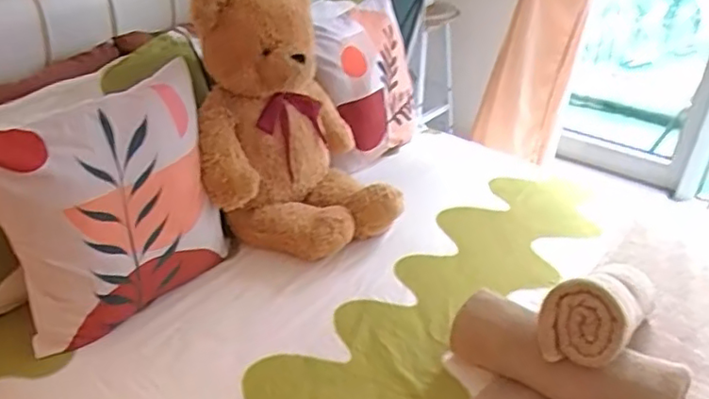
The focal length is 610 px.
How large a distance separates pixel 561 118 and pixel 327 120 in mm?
1580

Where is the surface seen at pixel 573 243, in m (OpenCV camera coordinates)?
(0.437, 0.089, 1.273)

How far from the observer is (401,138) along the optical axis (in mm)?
1562

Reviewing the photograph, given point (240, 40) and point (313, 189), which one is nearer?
point (240, 40)

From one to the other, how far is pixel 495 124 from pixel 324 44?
95.4 cm

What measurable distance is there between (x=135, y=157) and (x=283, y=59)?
0.32 metres

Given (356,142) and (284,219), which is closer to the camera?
(284,219)

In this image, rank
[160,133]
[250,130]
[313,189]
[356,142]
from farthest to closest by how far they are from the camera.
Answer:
[356,142] → [313,189] → [250,130] → [160,133]

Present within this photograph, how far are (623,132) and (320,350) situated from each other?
2181 millimetres

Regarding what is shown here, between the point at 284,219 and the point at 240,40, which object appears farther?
the point at 284,219

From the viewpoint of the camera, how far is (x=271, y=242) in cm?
117.8

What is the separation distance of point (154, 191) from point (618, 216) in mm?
951

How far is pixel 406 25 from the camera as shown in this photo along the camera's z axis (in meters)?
2.07

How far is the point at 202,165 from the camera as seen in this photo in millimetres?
1096

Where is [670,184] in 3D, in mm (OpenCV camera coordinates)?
(1150, -55, 2355)

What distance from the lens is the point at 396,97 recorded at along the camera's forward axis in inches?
59.95

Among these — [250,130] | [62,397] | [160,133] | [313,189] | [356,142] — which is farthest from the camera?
[356,142]

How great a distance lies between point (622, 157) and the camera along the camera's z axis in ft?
7.92

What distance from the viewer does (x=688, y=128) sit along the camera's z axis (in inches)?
90.20

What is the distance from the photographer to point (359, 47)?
4.615 feet

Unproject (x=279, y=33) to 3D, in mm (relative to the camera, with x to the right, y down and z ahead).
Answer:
(-139, -306, 1119)

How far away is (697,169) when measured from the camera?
2288 millimetres

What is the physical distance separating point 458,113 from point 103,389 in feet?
6.66
